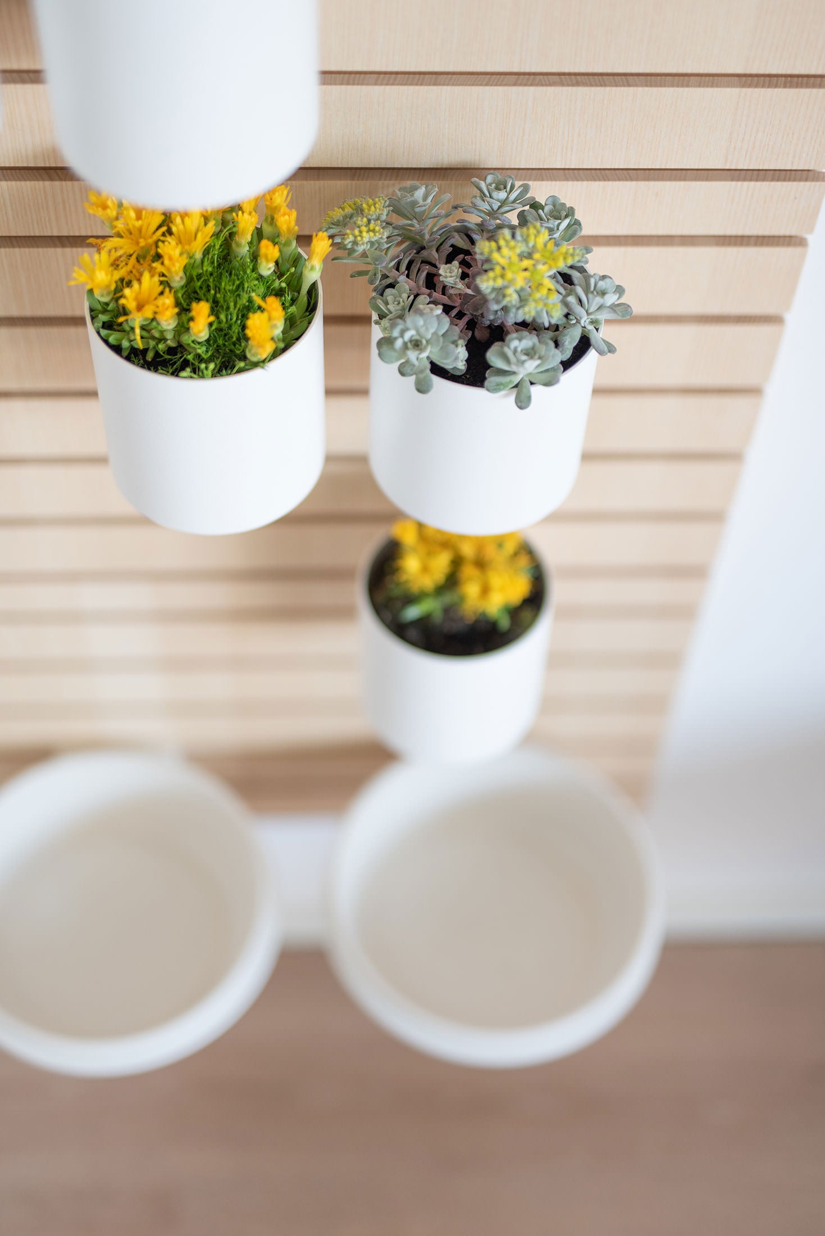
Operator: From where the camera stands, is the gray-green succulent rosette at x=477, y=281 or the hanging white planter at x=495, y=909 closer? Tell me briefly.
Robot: the gray-green succulent rosette
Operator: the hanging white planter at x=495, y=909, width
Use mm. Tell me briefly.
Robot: 228 mm, roughly.
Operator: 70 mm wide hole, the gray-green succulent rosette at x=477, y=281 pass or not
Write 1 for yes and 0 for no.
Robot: 0
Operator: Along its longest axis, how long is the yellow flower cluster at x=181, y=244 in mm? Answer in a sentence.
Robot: I'd say 123 mm.
